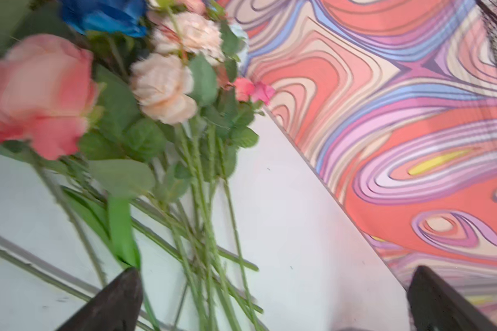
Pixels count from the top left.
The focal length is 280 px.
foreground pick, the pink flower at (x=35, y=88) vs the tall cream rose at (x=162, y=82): The pink flower.
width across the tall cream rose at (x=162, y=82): 0.053 meters.
